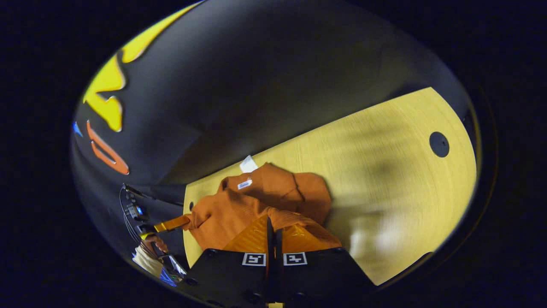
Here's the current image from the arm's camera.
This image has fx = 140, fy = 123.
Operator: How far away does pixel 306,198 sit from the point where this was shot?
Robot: 22.3cm
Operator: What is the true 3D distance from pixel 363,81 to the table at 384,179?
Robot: 18.4cm
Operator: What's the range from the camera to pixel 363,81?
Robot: 15.6cm
